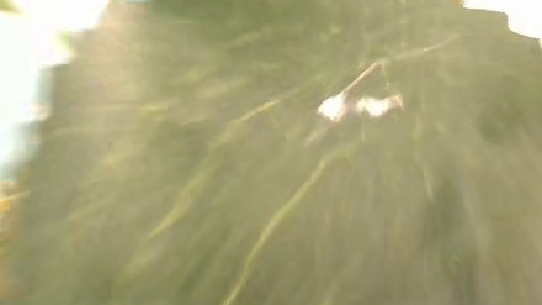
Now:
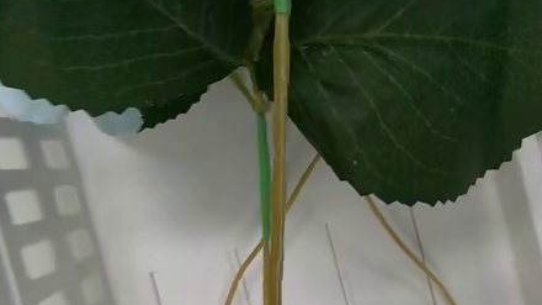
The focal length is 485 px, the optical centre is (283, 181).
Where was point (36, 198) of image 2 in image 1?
out of view
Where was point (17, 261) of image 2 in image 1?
out of view
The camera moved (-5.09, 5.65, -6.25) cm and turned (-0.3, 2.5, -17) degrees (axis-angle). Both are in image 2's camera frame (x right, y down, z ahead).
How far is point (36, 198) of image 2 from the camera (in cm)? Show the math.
Same point in image 1: out of view, so can't triangulate
Depth by eye ≈ 23.9 cm
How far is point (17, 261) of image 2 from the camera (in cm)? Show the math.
Same point in image 1: out of view, so can't triangulate
Depth by eye ≈ 21.1 cm
